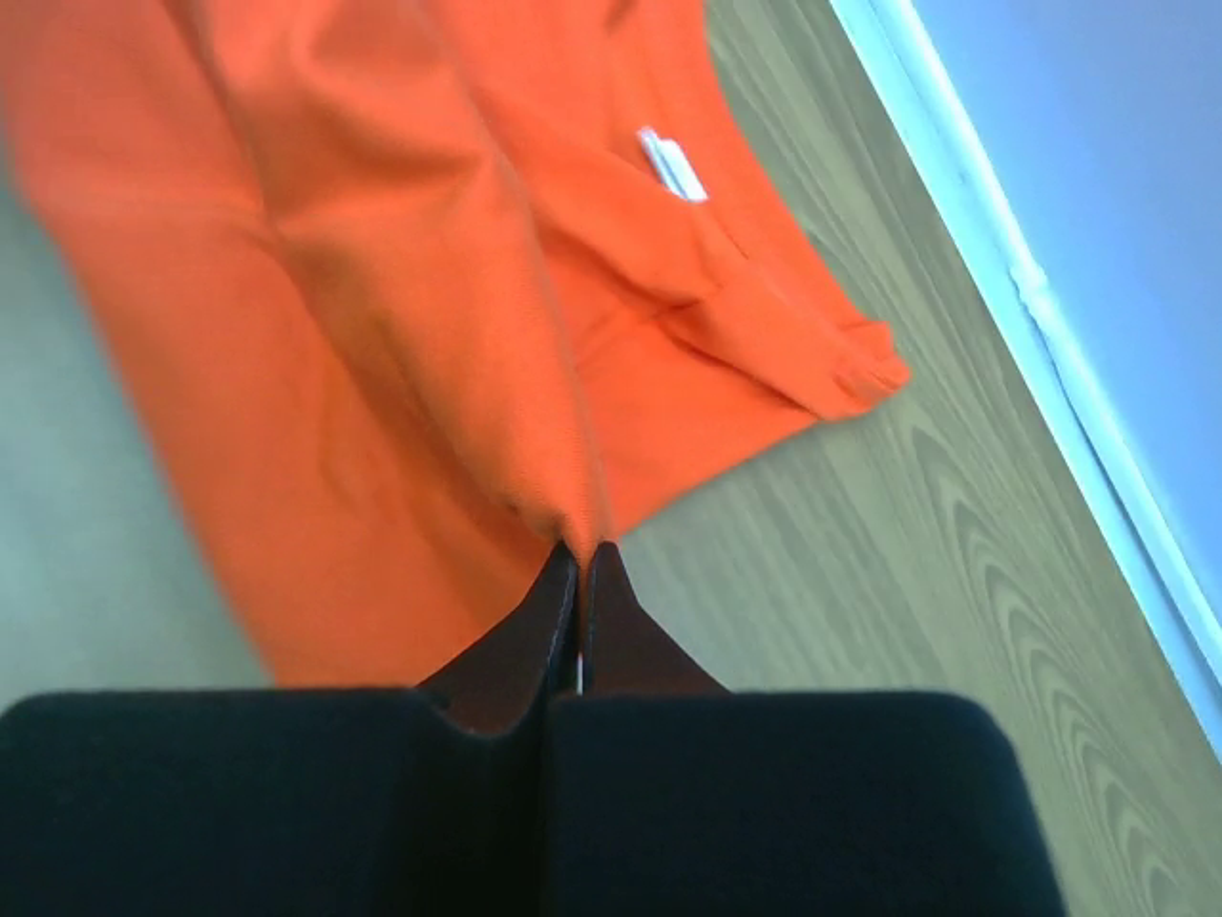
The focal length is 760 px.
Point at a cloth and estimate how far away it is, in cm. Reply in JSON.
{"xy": [422, 329], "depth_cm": 20.7}
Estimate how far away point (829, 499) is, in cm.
29.4
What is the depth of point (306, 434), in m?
0.231
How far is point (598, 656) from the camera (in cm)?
9.0
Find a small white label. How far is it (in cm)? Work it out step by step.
Location: (673, 167)
Edge pixels: (650, 129), (693, 201)
Size in pixels = sqrt((693 - 650)^2 + (201 - 129)^2) = 84 px
True size ≈ 3.2 cm
Distance from the camera = focal length * true size / size in pixels = 760 * 3.2 / 84 = 29.0 cm
